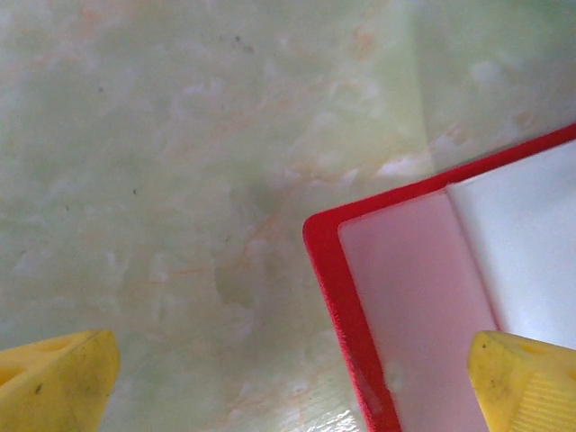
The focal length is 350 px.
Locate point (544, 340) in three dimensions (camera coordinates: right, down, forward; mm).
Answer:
(100, 49, 136)

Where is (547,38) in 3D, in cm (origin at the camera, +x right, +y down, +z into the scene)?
(11.6, -8.0, 15.7)

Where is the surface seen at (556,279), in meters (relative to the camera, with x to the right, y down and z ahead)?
(0.106, 0.025, 0.138)

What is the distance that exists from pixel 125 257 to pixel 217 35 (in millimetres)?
104

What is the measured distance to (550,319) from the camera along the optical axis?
0.137 m

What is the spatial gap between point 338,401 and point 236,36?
0.523 ft

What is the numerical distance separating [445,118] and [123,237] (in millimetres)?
145

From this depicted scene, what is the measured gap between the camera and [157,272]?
143mm

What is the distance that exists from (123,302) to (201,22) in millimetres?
125

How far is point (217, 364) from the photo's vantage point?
0.140 m

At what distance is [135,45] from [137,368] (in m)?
0.136

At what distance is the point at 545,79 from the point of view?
155 millimetres

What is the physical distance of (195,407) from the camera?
0.452ft

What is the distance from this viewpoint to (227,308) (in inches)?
5.60

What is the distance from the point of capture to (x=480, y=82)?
0.507ft

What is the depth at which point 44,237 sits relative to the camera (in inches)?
5.68

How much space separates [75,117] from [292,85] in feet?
0.309

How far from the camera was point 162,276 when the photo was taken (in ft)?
0.470
